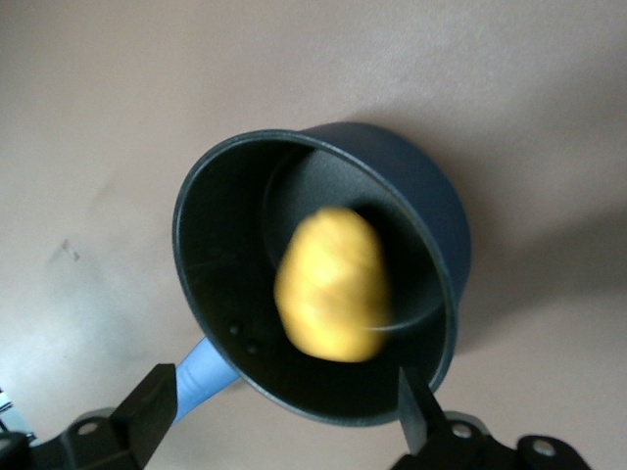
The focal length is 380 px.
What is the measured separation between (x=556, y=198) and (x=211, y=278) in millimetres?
210

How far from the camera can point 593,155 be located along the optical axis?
7.32 inches

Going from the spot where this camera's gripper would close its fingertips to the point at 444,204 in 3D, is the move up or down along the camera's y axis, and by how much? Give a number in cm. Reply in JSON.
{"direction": "up", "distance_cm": 7.6}

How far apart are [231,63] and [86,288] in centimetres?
37.9

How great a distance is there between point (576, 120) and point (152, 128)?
31.3 cm

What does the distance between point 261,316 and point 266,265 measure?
3.9 centimetres

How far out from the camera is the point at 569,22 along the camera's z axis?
0.570 feet

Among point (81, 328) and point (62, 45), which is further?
point (81, 328)

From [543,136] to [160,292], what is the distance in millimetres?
369

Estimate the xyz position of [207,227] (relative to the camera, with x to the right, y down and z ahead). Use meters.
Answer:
(-0.070, -0.006, 0.243)

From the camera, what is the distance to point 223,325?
25.0 centimetres

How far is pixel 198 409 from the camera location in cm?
43.0

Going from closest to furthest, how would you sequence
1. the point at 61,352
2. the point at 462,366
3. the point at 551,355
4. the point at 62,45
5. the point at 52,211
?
the point at 551,355 < the point at 462,366 < the point at 62,45 < the point at 52,211 < the point at 61,352

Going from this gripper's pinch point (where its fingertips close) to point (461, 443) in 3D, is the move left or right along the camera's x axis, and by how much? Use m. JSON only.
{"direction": "right", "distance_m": 0.049}

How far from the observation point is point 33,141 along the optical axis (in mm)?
443

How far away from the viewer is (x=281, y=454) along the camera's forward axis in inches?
14.98

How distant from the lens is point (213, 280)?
253 mm

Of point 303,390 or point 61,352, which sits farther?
point 61,352

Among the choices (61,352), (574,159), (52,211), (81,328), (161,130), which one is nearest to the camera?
(574,159)

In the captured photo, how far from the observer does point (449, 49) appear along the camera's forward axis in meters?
0.202

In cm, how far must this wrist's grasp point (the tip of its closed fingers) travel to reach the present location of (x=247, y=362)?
9.0

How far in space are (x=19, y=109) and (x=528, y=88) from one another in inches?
20.42

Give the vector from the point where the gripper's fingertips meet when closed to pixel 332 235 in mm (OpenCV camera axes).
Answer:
(20, -60, 53)

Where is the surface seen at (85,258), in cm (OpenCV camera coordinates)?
(-28.6, 2.8, 46.8)

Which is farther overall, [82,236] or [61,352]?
[61,352]

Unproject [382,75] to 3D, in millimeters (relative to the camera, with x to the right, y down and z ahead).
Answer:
(39, -95, 224)

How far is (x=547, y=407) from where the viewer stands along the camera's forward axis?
0.242 meters
